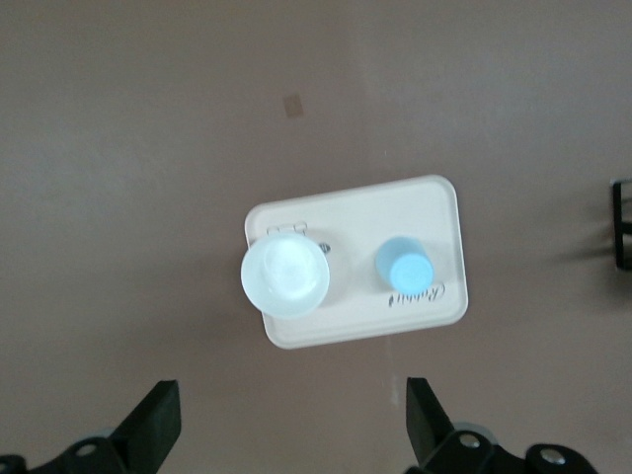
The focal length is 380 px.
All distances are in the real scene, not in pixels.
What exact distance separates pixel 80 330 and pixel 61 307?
4.6cm

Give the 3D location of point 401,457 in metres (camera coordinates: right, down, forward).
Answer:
(0.134, 0.354, 0.621)

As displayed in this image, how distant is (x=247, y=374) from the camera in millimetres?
605

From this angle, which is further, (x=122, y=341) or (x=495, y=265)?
(x=122, y=341)

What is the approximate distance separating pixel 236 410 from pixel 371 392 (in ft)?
0.721

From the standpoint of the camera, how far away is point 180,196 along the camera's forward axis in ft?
1.844

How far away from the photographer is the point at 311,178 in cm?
55.2

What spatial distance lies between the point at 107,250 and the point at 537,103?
0.660 metres

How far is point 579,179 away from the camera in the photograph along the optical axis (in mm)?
541

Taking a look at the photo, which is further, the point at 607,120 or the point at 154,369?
the point at 154,369

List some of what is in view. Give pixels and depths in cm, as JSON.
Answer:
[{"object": "light blue cup", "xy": [404, 268], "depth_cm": 47.7}, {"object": "white bowl", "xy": [284, 277], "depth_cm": 55.9}, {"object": "tray", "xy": [434, 207], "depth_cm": 55.2}]

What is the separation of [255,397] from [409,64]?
1.803ft

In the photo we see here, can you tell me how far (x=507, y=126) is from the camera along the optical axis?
0.532m

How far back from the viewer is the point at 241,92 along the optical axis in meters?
0.535

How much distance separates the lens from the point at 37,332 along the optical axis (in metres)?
0.604

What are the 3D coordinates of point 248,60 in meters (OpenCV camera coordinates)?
(-0.098, -0.250, 0.528)

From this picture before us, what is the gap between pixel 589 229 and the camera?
55.2 centimetres

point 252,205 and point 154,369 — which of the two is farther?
point 154,369
